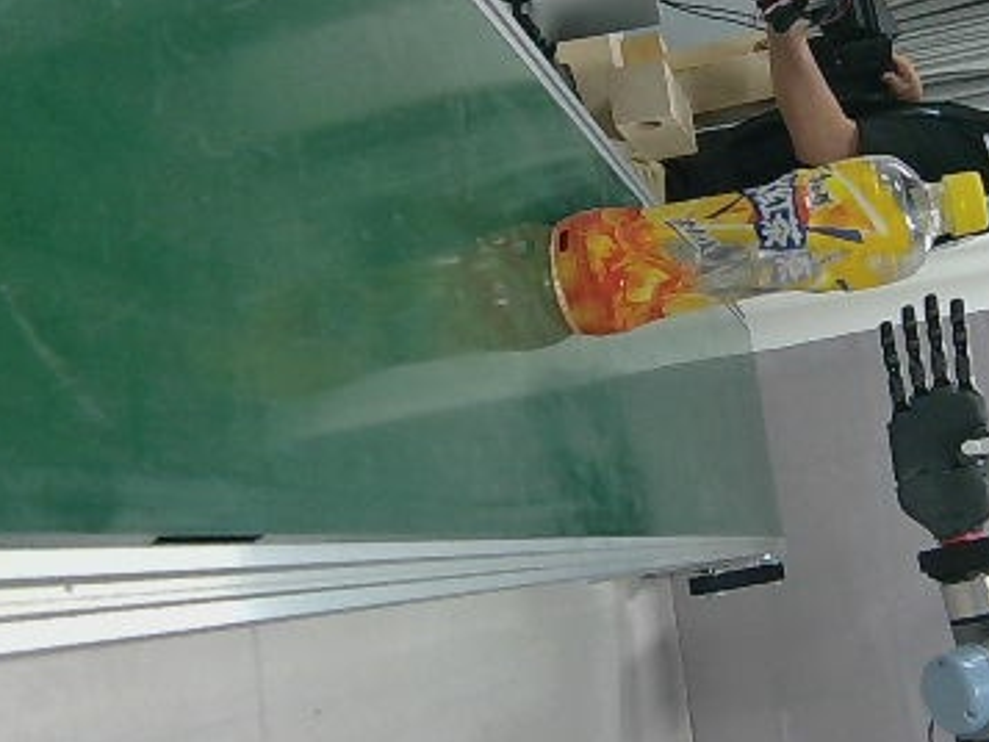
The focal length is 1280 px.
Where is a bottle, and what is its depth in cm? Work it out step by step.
Location: (857, 222)
Edge pixels: (759, 186), (778, 290)
Size in pixels = sqrt((778 - 759)**2 + (290 - 186)**2) = 106 px
Actual size ~ 6.0 cm
Distance from the camera = focal length * actual size / size in pixels = 1280 * 6.0 / 106 = 72.5 cm
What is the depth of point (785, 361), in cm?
184.6
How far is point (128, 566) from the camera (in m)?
0.254
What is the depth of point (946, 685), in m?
1.225
